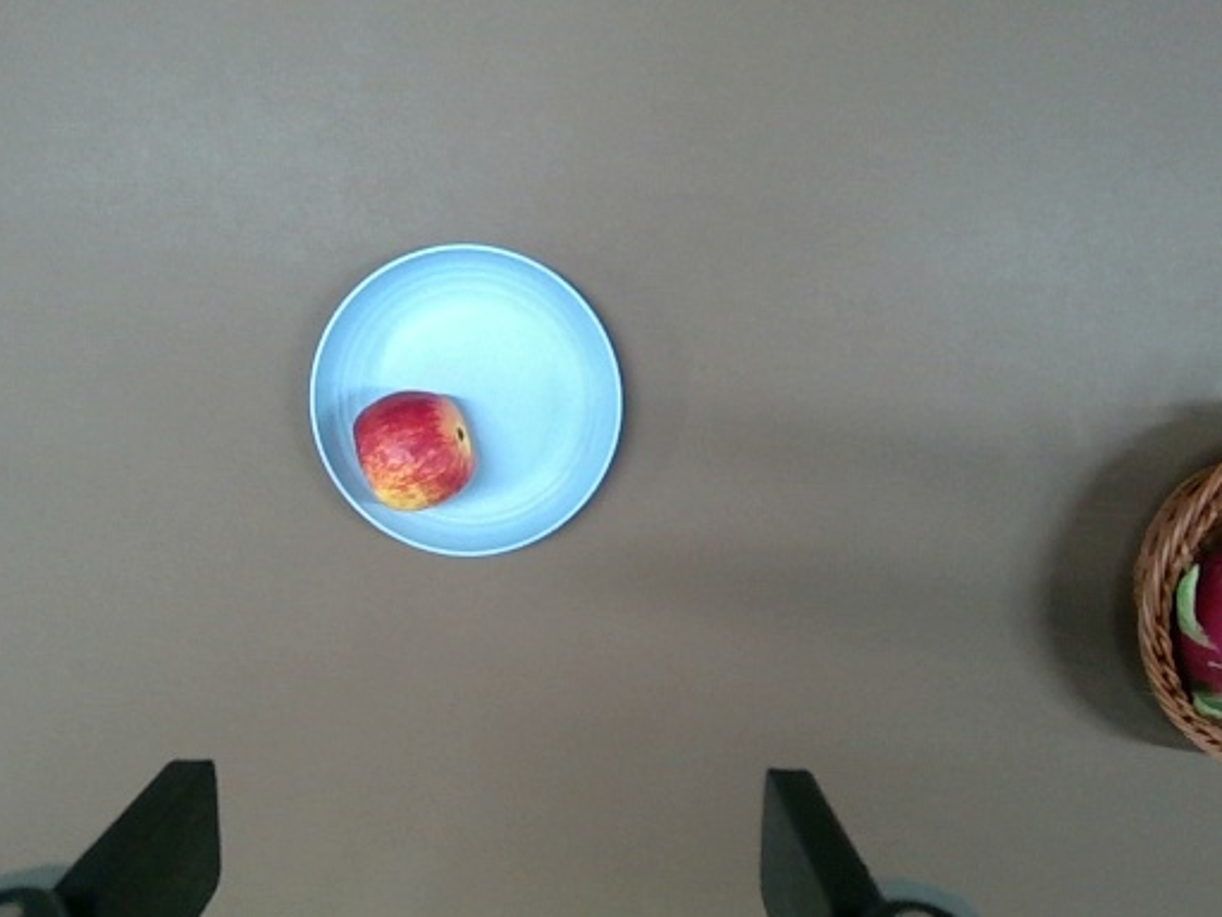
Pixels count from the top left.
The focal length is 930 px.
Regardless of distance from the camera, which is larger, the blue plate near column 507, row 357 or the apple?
the blue plate

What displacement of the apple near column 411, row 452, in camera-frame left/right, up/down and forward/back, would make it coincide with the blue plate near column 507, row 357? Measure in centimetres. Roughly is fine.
5 centimeters right, 6 centimeters up and 5 centimeters forward

